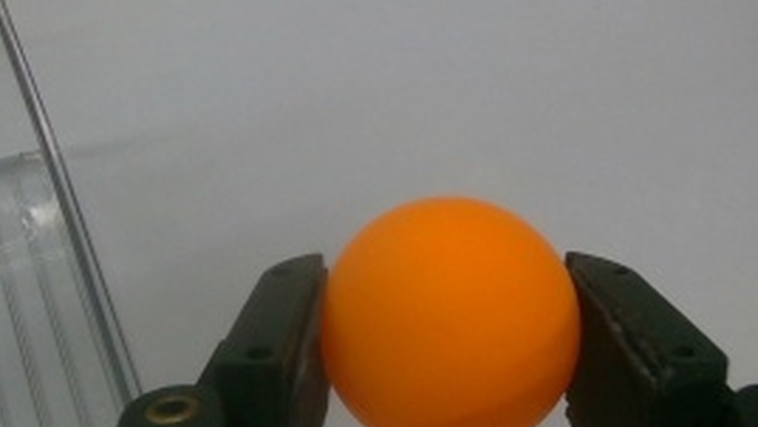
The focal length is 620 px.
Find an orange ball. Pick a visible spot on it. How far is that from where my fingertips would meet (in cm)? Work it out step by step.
Where the fingertips would meet: pixel (437, 306), depth ≈ 11.4 cm
Orange ball: pixel (448, 306), depth ≈ 7.3 cm
Forward = object depth - fingertip depth = 7.3 - 11.4 = -4.1 cm
Right of the fingertips ≈ -0.2 cm
Down from the fingertips ≈ -0.3 cm
Total distance = √(forward² + right² + down²) = √((-4.1)² + (-0.2)² + (-0.3)²) = 4.1 cm
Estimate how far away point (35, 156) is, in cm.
22.0
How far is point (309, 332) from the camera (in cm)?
8.5
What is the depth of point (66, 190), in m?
0.216
